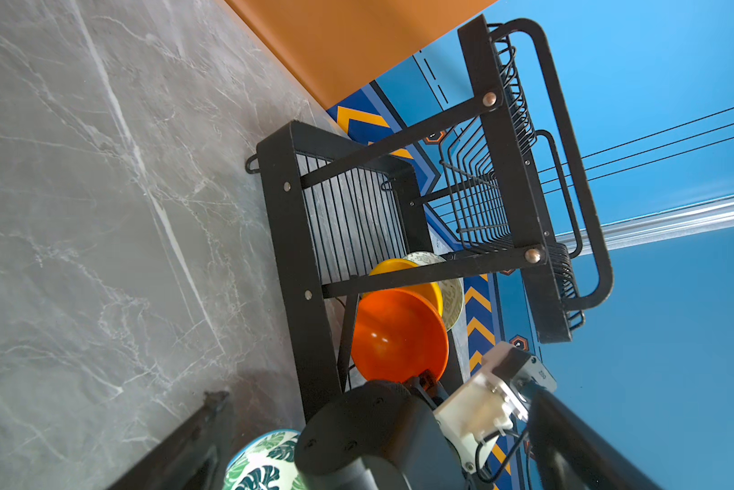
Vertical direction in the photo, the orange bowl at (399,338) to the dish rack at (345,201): up.
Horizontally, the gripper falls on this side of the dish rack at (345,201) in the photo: right
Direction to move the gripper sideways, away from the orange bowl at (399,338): left.
